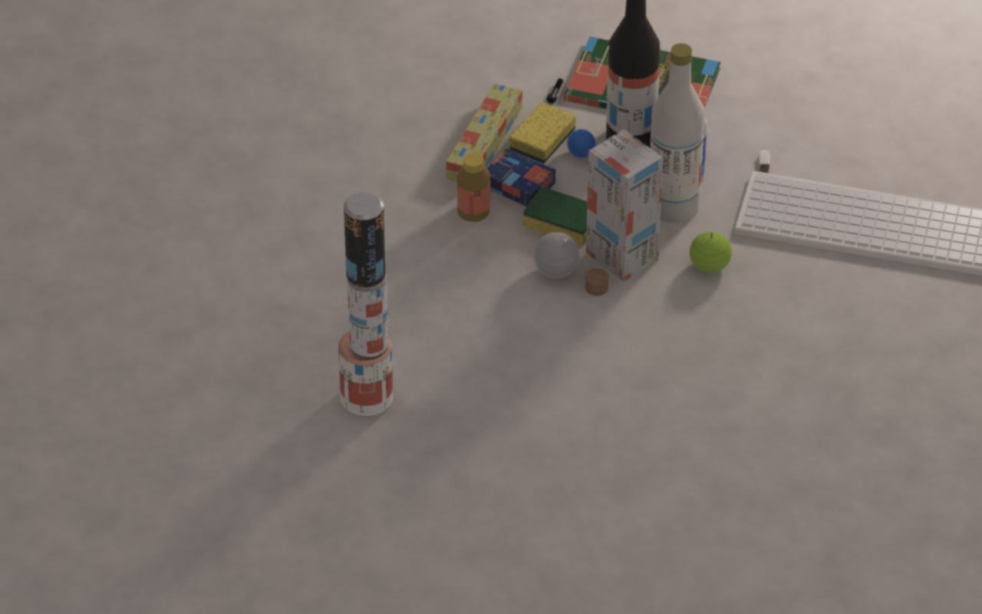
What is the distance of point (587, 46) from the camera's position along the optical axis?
5533 millimetres

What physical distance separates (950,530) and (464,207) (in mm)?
901

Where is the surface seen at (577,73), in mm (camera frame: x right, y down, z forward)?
(132, -358, 5488)

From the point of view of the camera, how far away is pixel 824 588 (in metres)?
4.760

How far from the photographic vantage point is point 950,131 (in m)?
5.411

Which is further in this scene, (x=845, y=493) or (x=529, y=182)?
(x=529, y=182)

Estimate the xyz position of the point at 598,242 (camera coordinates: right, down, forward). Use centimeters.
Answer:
(15.6, -9.4, 517.8)

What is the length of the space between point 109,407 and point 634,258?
30.92 inches

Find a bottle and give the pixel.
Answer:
[473,189]

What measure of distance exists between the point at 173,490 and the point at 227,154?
68.4cm

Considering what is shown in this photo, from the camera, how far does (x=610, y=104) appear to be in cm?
532.8

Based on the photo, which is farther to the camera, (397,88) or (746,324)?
(397,88)

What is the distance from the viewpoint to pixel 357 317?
485.9cm

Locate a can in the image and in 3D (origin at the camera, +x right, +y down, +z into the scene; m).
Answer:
(368, 319), at (-0.166, 0.017, 4.856)

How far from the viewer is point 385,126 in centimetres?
541.9

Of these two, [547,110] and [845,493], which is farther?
[547,110]

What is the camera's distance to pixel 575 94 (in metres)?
5.452

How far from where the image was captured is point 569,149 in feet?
17.559

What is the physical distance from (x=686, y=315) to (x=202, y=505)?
0.765 m
